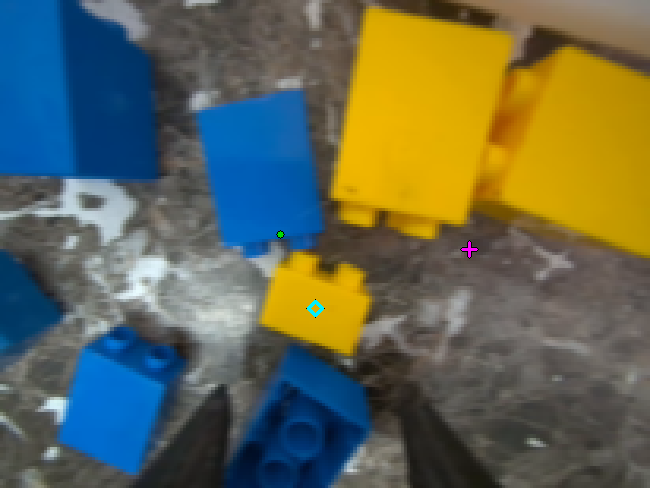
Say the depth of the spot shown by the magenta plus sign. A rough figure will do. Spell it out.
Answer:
ten centimetres
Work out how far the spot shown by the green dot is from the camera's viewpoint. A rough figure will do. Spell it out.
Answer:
eight centimetres
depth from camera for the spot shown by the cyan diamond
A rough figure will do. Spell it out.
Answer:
nine centimetres
